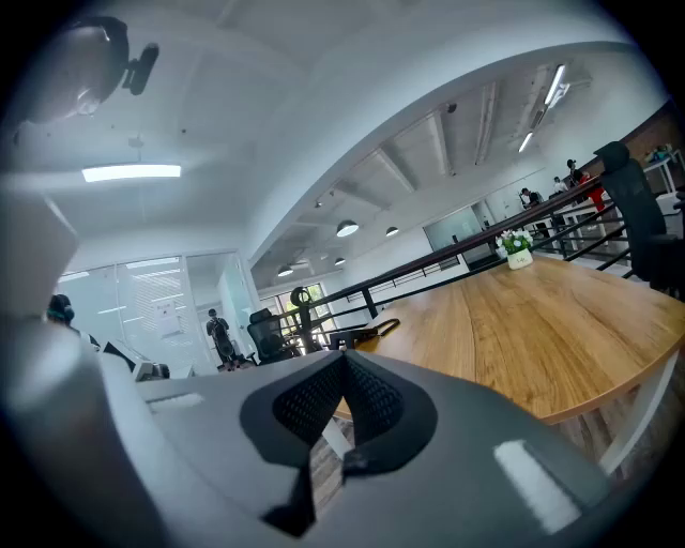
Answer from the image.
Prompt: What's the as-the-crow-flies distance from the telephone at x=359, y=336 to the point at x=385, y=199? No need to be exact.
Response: The distance from the telephone at x=359, y=336 to the point at x=385, y=199 is 5.8 metres.

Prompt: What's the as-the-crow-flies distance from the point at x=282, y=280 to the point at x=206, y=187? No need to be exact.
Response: The distance from the point at x=282, y=280 to the point at x=206, y=187 is 3.7 metres.

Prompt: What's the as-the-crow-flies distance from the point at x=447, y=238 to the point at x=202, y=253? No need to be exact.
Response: The distance from the point at x=447, y=238 to the point at x=202, y=253 is 6.9 metres.

